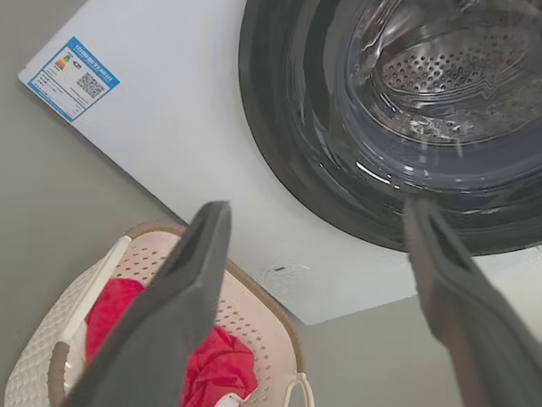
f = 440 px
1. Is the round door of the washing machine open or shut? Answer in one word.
Shut
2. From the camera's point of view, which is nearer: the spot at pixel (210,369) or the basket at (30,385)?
Of the spot at pixel (210,369) and the basket at (30,385), the shallower in depth is the basket at (30,385).
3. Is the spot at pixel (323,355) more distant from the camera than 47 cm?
Yes
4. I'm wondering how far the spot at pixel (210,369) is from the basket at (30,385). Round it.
Measured in 3D, the distance from the basket at (30,385) to the spot at pixel (210,369) is 21 cm.
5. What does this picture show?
A gripper's two dark fingers are in front of a white front-loading washing machine, with a light-coloured basket holding red fabric beside it.
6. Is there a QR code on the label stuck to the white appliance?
Yes, the label has a QR code on it.
